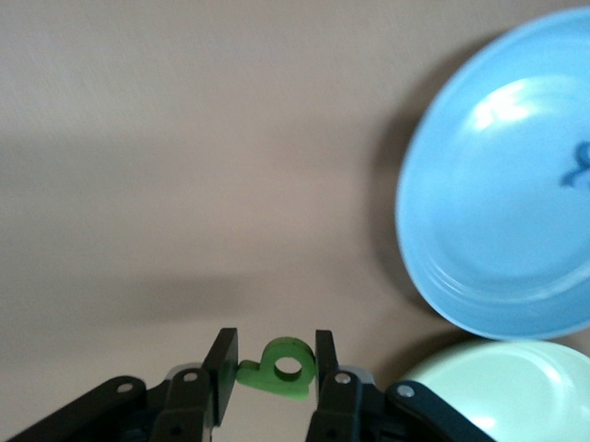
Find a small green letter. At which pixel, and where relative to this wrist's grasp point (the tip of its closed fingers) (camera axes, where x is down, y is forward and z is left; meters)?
(264, 376), offset (0.001, -0.015, 0.004)

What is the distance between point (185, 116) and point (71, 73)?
0.063m

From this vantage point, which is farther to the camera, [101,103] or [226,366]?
[101,103]

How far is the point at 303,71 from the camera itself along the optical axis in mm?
201

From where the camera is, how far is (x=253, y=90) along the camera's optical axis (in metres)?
0.202

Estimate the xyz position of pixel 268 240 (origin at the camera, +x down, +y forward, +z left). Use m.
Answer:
(0.010, 0.230, 0.019)

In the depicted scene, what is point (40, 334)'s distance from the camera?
9.29 inches

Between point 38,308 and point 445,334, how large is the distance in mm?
282

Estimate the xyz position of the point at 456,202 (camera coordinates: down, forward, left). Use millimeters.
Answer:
(-15, 228, -102)

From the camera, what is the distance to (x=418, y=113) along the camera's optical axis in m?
0.214

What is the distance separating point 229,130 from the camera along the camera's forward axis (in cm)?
20.7

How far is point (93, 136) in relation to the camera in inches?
7.94

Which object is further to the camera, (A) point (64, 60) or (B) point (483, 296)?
(B) point (483, 296)

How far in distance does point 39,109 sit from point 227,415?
23.9 centimetres

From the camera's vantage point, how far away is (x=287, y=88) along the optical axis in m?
0.203

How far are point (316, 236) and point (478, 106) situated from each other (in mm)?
124

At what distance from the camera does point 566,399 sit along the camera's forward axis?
0.935 feet
